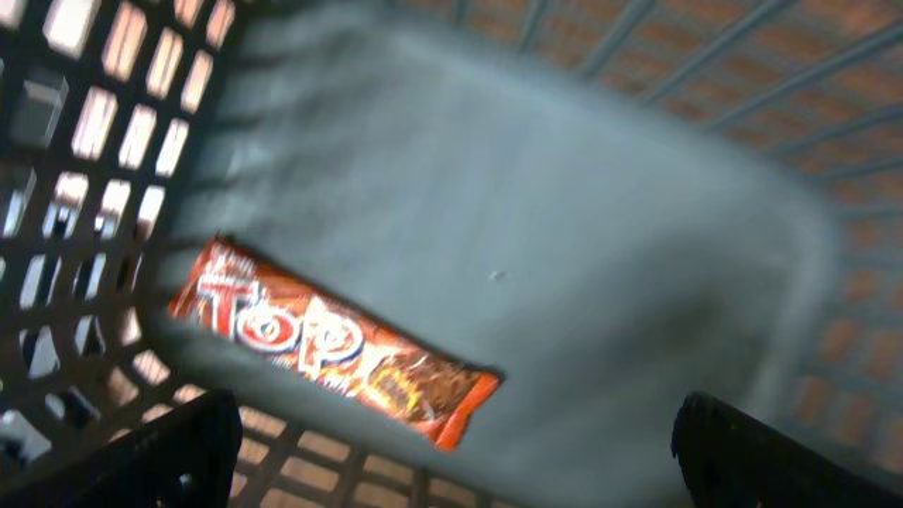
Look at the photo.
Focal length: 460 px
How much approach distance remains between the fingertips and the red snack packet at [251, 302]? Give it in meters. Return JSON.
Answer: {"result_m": 0.136}
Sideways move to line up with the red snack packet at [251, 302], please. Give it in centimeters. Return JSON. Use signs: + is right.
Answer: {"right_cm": -10.8}
